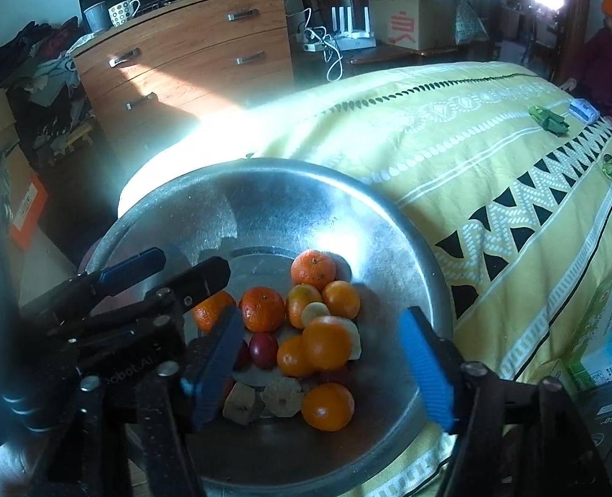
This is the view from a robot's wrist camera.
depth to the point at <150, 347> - 0.083 metres
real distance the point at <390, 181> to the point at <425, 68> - 0.488 metres
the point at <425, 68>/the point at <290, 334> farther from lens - the point at <425, 68>
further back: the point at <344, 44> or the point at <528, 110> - the point at <344, 44>
